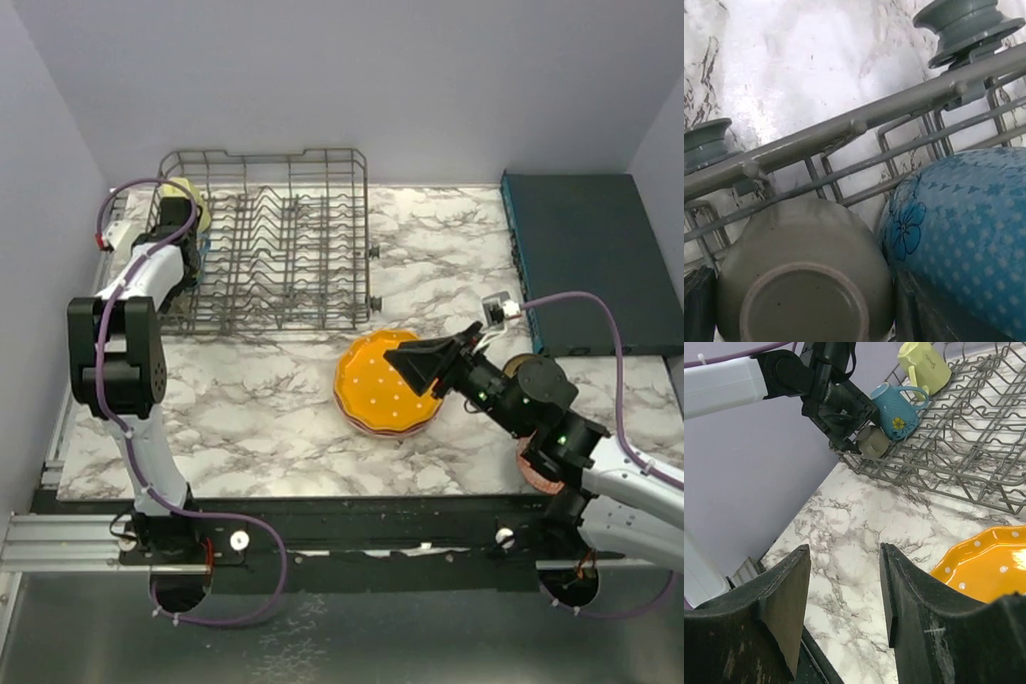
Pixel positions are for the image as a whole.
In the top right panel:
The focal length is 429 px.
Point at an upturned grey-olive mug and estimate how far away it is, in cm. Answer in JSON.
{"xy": [801, 288], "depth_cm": 12.3}
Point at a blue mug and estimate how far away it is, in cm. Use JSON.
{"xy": [986, 244], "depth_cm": 11.7}
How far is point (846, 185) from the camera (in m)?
0.199
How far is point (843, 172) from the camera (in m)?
0.196
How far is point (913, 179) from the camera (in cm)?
18.3
